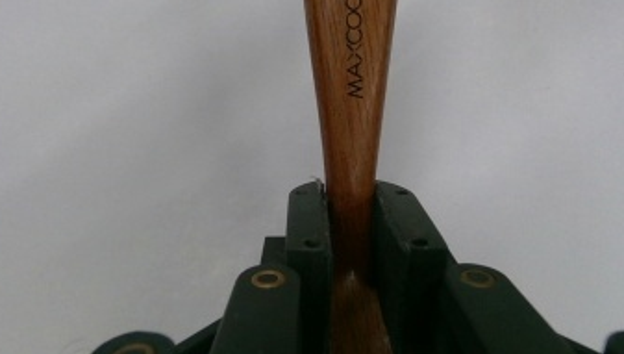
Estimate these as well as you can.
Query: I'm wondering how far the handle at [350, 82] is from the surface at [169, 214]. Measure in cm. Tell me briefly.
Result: Looks like 9.2 centimeters.
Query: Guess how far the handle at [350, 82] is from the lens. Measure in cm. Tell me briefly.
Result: Depth: 8.5 centimeters.
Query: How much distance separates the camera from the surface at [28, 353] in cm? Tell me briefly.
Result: Depth: 13.3 centimeters.
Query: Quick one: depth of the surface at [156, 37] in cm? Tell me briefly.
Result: Looks like 16.3 centimeters.
